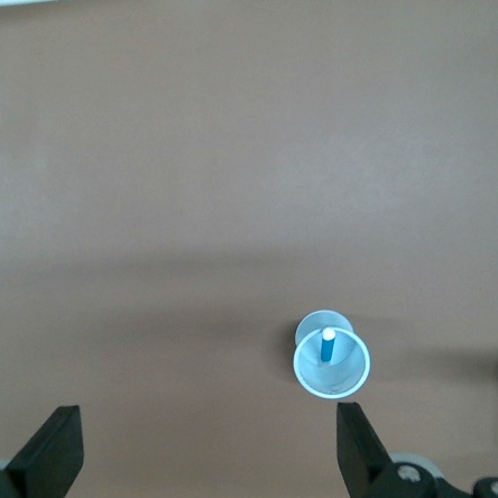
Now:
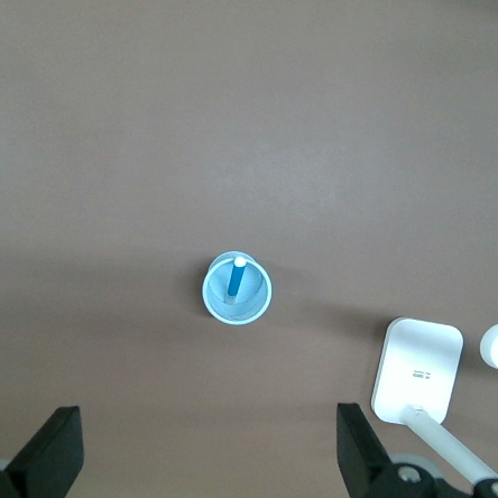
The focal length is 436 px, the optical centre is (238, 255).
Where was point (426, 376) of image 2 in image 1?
out of view
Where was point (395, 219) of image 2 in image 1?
[496, 242]
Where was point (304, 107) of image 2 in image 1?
[366, 142]
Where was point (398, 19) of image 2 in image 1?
[456, 19]
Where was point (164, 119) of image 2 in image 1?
[220, 189]
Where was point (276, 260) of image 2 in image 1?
[367, 312]
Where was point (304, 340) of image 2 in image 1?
[415, 392]
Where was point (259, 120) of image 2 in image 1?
[319, 168]
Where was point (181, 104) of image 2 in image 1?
[234, 170]
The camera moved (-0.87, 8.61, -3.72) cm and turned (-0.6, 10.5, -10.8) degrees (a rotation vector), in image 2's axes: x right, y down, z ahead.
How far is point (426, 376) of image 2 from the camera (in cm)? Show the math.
Same point in image 1: out of view, so can't triangulate
Depth by eye ≈ 66.2 cm
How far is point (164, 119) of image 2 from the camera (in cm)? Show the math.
Same point in image 1: (220, 189)
Lens distortion: small
Without the rotation = (220, 189) rotated by (0.6, -10.5, 10.8) degrees = (152, 173)
Parallax in y = 173 − 119 = 54 px
Pixels from centre = 173 − 255 = -82 px
Depth = (focal length × move down − pixels from centre × move ahead) / parallax = (436 × 8.61 − (-82) × (-3.72)) / 54 = (3753.96 − 305.04) / 54 = 3448.92 / 54 = 63.9 cm
